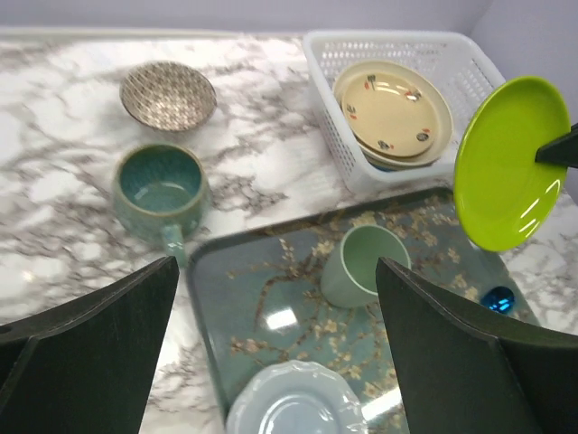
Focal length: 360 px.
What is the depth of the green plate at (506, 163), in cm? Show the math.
Actual size ≈ 15.2 cm
Edge pixels: (468, 236), (557, 89)
Apparent size = √((557 − 468)² + (236 − 89)²) = 172 px
Distance from the camera = focal length × actual size ÷ apparent size = 360 × 15.2 ÷ 172 = 31.8 cm
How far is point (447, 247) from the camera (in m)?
0.532
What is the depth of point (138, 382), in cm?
11.4
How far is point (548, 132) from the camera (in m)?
0.327
